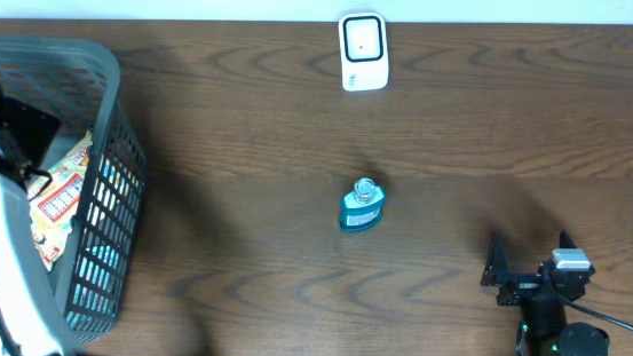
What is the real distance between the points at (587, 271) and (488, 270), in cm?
13.0
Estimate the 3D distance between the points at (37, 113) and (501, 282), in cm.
64.3
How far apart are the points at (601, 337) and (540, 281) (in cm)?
11.3
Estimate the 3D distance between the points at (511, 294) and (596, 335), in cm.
12.3
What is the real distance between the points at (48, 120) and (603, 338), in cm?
72.0
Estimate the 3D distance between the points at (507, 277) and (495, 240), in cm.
6.6
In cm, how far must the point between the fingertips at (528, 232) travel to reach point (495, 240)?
5.7
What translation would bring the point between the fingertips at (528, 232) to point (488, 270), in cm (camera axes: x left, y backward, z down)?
6.1, 1.0, 5.4
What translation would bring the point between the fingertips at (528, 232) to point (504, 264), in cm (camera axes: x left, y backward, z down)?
5.4, 5.6, 4.1
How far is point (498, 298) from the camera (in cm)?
74.0
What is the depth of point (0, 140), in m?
0.486
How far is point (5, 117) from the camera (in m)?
0.622
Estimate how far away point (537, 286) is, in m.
0.693
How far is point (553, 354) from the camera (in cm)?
61.5
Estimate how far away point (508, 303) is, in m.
0.741
